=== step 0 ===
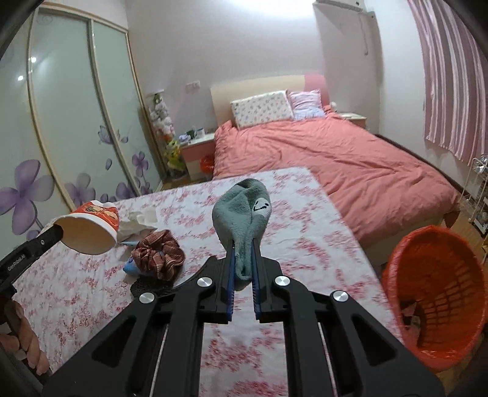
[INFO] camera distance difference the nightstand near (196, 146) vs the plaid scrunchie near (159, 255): 1.78 meters
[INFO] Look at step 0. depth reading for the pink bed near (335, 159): 1.09 meters
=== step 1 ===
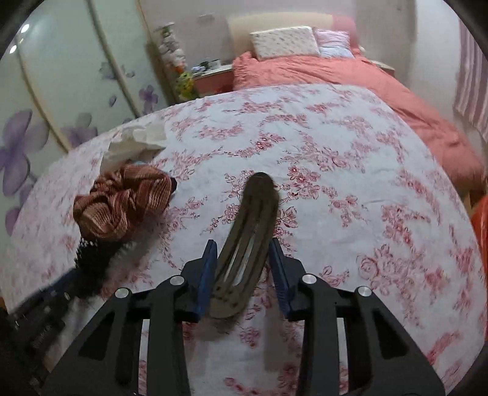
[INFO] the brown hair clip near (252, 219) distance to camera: 0.14 meters
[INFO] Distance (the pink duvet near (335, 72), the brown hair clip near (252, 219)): 1.53 meters
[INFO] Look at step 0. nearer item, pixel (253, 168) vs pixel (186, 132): pixel (253, 168)
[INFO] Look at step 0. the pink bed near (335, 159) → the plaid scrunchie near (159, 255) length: 1.14 meters
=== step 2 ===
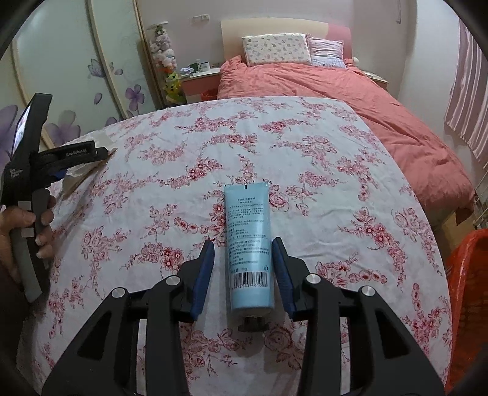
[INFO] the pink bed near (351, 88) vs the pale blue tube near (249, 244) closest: the pale blue tube
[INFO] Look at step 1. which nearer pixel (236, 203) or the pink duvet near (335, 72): pixel (236, 203)
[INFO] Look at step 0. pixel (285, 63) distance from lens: 1.90 meters
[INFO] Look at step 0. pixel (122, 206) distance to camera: 0.50 meters
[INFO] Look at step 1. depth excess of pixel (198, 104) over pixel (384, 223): 0.20 meters
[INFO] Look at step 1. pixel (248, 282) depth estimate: 0.11 meters
